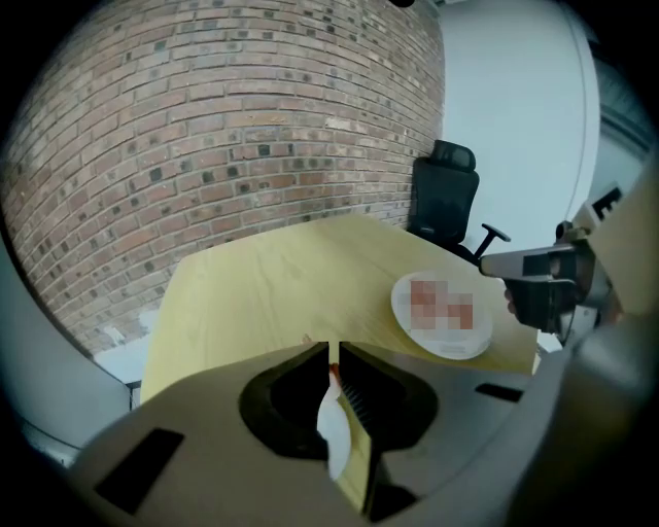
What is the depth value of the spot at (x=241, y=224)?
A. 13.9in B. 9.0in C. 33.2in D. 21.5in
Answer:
D
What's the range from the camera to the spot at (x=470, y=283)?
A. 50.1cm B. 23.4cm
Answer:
B
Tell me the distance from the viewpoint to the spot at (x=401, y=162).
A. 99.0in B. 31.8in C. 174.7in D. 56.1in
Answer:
B
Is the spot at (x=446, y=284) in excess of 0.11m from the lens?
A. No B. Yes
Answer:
B
